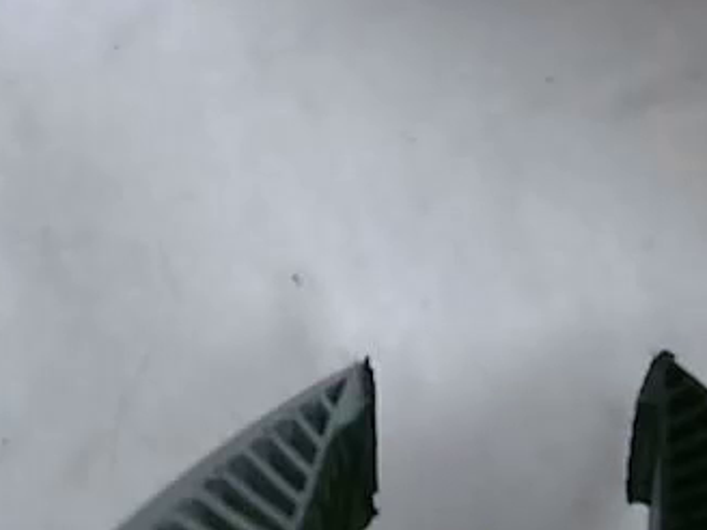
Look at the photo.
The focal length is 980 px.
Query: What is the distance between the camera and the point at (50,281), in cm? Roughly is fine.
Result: 16
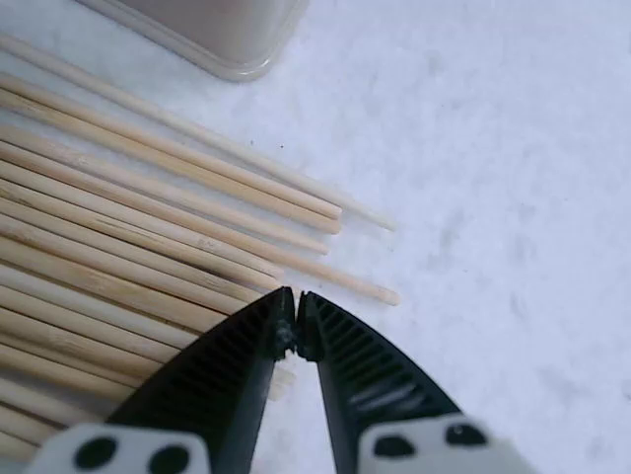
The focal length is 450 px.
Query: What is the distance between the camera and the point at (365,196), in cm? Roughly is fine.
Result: 19
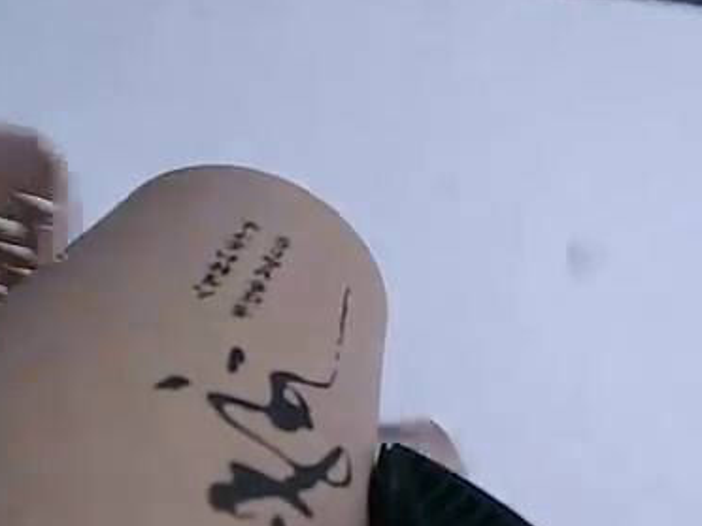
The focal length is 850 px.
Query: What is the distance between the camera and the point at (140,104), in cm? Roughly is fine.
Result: 40
